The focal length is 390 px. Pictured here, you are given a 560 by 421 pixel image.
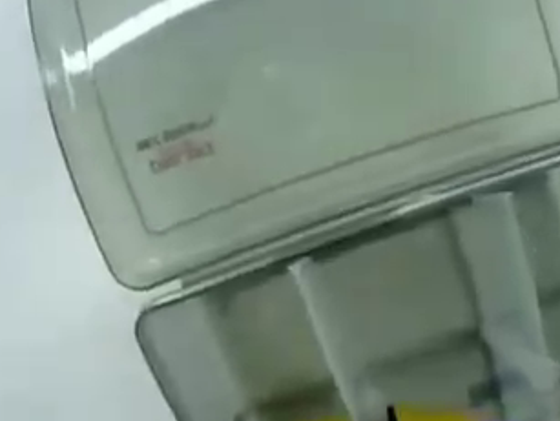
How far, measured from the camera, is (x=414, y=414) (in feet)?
0.284

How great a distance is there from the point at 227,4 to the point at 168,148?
1.71 inches

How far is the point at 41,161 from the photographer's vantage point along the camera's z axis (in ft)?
0.524

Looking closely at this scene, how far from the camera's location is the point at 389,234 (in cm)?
13.7

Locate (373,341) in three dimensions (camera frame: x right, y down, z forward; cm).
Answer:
(3.4, 5.0, 13.8)

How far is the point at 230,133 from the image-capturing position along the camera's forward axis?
0.351 feet

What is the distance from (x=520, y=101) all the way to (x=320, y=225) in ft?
0.240

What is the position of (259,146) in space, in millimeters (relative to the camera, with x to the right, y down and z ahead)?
(-6, -18, 108)

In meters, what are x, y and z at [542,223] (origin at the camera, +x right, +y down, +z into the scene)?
(0.104, 0.004, 0.130)

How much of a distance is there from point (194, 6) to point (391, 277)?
0.374 feet

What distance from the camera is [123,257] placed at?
107mm

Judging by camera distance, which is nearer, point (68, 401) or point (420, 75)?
point (420, 75)

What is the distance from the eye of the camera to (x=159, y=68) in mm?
103

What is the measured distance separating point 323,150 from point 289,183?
0.044ft

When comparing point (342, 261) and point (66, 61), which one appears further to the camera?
point (342, 261)

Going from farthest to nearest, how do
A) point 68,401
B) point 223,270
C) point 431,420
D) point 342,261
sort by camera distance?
point 68,401 > point 342,261 > point 223,270 > point 431,420

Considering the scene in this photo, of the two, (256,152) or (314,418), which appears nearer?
(256,152)

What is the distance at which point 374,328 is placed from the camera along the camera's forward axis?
0.138m

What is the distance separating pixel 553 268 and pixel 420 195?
0.278 feet

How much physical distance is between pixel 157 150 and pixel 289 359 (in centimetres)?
9.2

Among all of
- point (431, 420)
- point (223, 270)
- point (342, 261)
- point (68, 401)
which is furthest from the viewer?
point (68, 401)

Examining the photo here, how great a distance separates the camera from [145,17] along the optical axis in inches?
3.87

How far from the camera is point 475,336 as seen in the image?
13.4 centimetres
